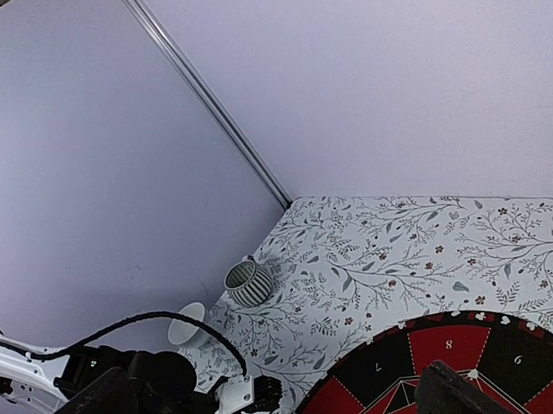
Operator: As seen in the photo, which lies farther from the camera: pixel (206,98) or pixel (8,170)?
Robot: Pixel (206,98) is the more distant one.
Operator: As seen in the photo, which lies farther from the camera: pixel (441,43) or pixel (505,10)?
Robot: Pixel (441,43) is the more distant one.
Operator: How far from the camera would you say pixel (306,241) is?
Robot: Close to 83.2 centimeters.
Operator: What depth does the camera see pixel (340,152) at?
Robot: Approximately 77.2 centimeters.
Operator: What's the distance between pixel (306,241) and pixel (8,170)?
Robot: About 72.8 centimeters apart.
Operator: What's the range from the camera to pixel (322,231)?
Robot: The camera is 82.6 centimeters from pixel (322,231).
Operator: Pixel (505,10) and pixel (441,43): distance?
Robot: roughly 12.0 centimeters
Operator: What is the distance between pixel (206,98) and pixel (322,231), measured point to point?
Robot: Close to 46.8 centimeters.
